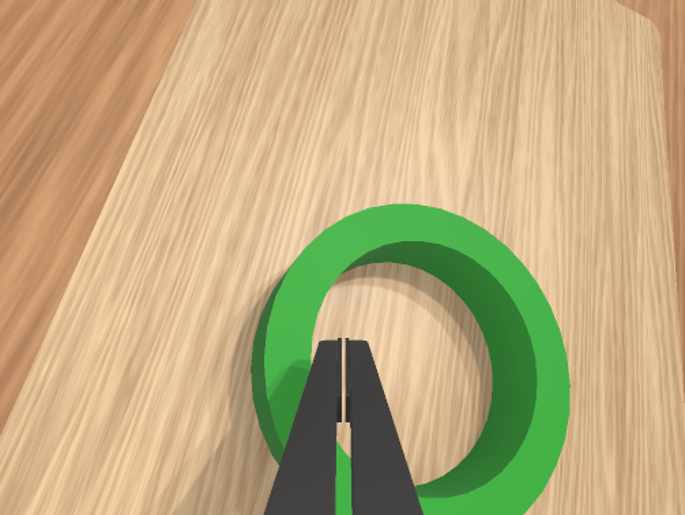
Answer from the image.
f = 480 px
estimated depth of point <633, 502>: 18.1 cm
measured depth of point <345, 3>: 21.1 cm
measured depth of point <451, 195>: 19.7 cm
